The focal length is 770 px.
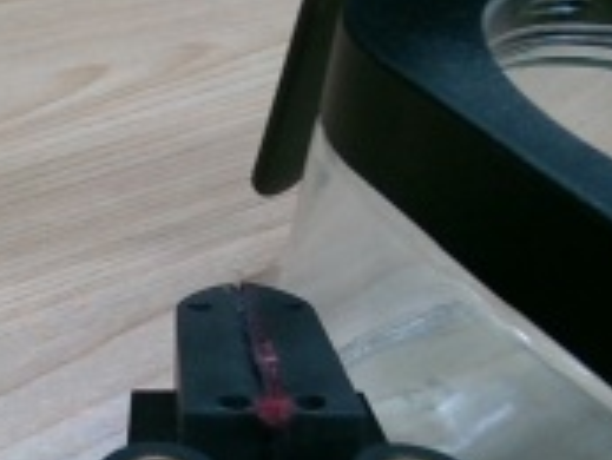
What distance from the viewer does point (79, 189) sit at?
187 mm

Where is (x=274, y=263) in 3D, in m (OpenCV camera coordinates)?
(-0.008, 0.008, 0.180)

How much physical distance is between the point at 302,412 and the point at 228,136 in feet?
0.477

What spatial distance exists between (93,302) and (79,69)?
0.097 m

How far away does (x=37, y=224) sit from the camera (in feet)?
0.573

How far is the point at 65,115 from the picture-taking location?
8.27 inches

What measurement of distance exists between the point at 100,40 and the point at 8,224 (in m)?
0.091

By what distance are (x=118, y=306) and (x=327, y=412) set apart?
0.091m

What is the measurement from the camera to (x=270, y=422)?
0.079 m

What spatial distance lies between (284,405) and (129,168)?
129mm

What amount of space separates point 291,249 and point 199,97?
2.79 inches

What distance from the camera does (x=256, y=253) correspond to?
18.2 centimetres

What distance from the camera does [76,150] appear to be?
198mm

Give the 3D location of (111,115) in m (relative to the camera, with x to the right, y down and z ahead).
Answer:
(-0.055, -0.032, 0.213)

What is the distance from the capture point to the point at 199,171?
20.1cm

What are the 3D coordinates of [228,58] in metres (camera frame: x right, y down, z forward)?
(-0.025, -0.054, 0.248)

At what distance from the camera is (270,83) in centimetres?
24.0

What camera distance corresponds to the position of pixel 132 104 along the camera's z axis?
0.219 meters
